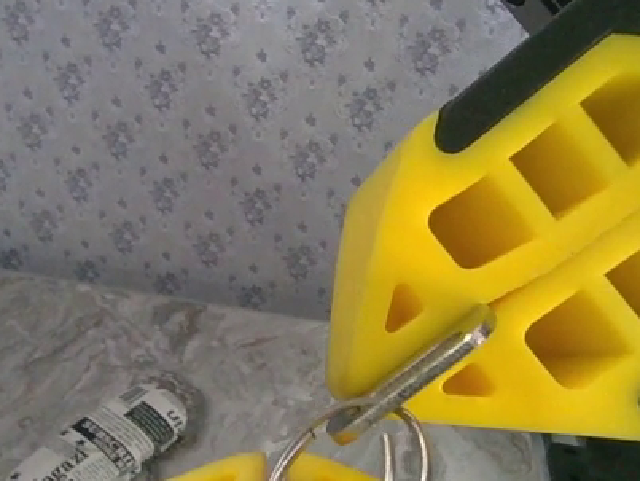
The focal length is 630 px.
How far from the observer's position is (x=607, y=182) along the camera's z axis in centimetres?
8.2

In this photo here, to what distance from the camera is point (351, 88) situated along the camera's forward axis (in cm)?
67.7

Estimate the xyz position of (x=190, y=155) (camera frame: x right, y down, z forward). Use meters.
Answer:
(-0.155, -0.101, 0.735)

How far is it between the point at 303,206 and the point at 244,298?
0.153 metres

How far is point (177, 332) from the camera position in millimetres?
667

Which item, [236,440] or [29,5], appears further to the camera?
[29,5]

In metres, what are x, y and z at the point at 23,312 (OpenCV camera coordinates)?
(-0.333, 0.081, 0.672)

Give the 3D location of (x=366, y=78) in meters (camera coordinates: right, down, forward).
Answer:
(0.048, -0.170, 0.671)

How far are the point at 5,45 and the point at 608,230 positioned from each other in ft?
2.568

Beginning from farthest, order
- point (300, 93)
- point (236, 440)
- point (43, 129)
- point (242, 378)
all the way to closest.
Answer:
point (43, 129)
point (300, 93)
point (242, 378)
point (236, 440)

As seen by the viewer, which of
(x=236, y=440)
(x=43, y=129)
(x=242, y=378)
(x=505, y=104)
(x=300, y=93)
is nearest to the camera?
(x=505, y=104)

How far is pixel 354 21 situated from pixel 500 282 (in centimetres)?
61.1

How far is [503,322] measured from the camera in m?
0.084

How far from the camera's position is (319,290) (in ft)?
2.574

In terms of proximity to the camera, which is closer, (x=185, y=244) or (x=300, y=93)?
(x=300, y=93)

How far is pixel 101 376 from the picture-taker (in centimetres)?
58.8

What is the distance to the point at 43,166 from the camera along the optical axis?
771 mm

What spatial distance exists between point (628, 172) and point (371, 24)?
0.605 m

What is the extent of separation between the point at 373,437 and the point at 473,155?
1.647ft

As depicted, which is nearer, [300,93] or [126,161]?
[300,93]

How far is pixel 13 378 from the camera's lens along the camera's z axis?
573 millimetres

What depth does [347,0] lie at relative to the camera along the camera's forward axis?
25.27 inches
